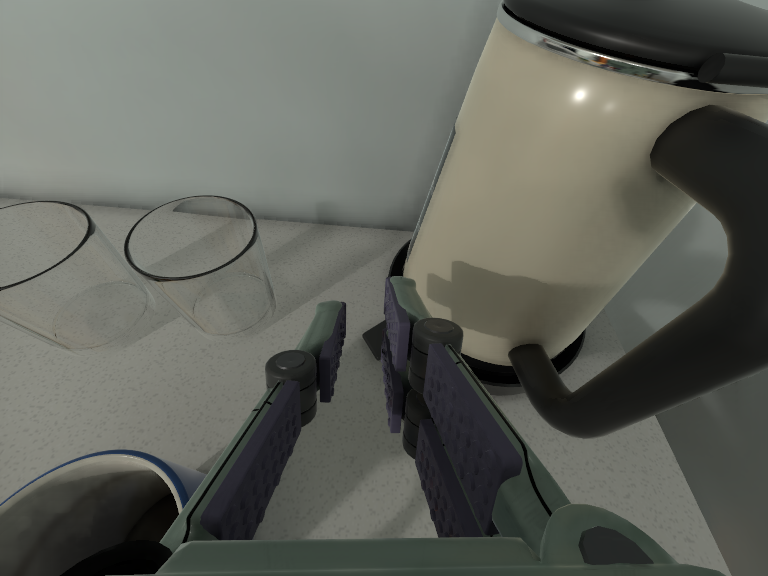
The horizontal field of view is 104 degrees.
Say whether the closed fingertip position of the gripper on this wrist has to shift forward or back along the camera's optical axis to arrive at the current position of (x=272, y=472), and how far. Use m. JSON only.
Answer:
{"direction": "back", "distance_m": 0.058}

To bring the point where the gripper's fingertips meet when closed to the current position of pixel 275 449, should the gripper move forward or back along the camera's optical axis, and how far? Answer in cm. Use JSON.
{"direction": "back", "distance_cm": 5.9}

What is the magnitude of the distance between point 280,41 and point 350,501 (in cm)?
31.9

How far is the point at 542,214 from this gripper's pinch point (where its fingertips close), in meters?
0.098

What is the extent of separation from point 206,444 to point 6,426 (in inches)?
5.32

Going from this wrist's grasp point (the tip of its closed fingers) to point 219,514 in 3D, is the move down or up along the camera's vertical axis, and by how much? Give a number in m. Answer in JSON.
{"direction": "down", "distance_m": 0.017}

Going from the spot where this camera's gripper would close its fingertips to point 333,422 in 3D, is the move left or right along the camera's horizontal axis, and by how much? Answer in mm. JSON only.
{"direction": "left", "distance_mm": 29}

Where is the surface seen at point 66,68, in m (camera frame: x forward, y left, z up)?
(0.235, 0.246, 0.170)

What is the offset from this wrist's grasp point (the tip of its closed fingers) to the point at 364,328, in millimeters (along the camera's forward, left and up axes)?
(144, 9, -15)

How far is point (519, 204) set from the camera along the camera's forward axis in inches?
5.59

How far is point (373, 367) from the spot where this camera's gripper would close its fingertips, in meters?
0.130

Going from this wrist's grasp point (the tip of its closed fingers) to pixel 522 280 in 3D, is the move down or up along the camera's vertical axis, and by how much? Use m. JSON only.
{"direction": "up", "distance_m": 0.025}

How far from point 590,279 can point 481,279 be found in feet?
0.178

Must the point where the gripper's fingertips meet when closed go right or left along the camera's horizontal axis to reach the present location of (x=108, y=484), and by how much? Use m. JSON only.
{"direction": "left", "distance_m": 0.119}

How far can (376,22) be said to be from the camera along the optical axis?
206 millimetres

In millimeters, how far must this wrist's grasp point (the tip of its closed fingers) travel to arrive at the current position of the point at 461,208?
92

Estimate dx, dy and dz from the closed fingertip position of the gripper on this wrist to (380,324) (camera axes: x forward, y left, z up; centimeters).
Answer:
(11.1, -0.6, -0.8)

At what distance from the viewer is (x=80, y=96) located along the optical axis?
9.87 inches

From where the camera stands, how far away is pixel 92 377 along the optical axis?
0.229 meters

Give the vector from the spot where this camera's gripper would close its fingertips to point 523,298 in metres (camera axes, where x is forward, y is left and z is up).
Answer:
(0.045, -0.088, 0.015)
